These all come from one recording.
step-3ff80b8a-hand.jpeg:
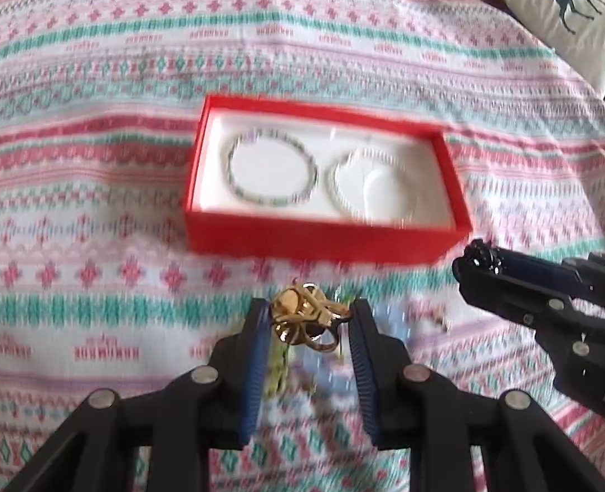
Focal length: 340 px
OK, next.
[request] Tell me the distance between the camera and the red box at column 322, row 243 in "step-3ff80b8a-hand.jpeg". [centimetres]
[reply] 21
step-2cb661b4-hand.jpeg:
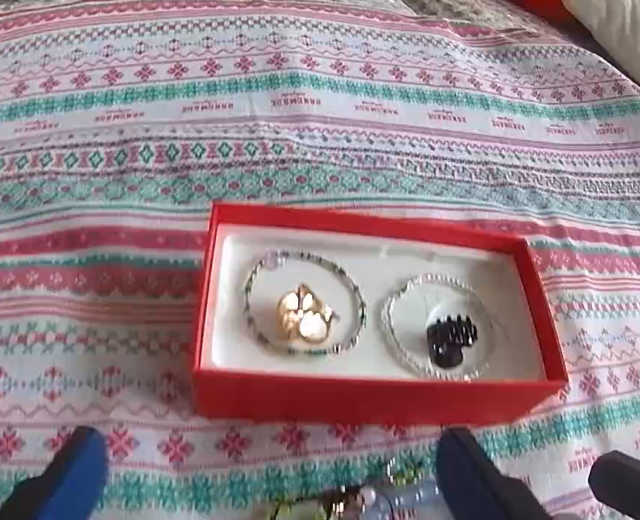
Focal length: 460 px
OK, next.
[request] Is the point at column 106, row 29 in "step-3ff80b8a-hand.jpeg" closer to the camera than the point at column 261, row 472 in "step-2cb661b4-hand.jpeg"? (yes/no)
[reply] No.
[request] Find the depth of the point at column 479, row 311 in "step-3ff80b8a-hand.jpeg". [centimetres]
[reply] 24
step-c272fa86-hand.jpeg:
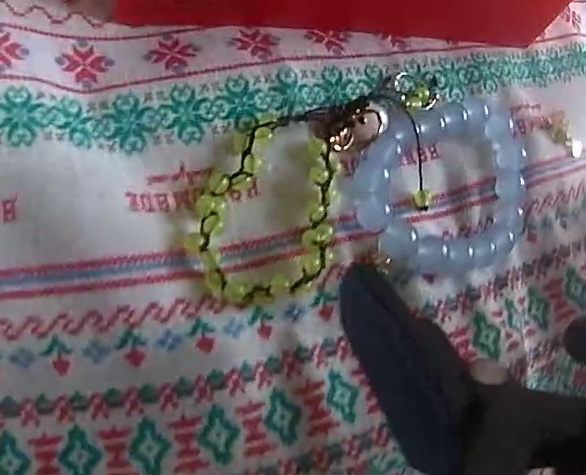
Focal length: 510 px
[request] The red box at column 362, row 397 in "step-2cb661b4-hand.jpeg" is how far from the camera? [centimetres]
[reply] 19
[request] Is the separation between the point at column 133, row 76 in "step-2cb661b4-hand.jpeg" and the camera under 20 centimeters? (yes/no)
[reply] No.
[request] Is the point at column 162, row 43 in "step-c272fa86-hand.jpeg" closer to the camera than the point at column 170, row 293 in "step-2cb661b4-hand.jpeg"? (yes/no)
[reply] Yes.
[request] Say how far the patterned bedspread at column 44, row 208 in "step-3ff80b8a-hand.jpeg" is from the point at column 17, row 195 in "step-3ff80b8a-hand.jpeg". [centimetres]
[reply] 3
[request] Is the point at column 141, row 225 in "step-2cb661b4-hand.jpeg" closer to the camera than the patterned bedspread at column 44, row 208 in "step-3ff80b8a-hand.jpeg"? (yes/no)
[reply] No.
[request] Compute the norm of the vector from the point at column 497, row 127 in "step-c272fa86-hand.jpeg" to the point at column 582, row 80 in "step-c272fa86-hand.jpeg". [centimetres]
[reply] 7
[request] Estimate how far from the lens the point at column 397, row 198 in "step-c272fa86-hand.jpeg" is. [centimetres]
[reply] 16
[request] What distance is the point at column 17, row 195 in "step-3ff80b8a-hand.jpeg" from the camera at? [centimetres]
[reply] 18
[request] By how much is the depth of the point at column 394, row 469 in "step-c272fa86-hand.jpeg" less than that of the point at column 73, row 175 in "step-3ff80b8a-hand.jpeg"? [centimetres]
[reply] 6
